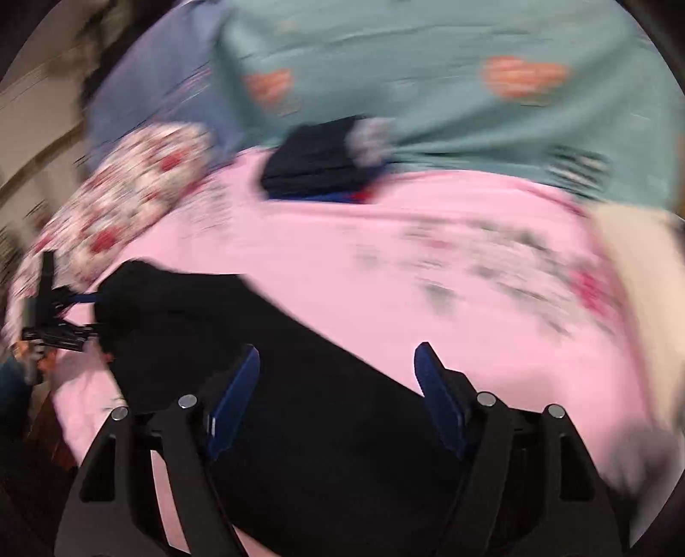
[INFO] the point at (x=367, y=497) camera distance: 168 mm.
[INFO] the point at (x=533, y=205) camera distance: 386 mm.
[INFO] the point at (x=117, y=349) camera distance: 289 mm.
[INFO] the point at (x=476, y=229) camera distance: 376 mm.
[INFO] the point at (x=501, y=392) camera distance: 217 mm.
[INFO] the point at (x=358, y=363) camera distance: 269 mm.
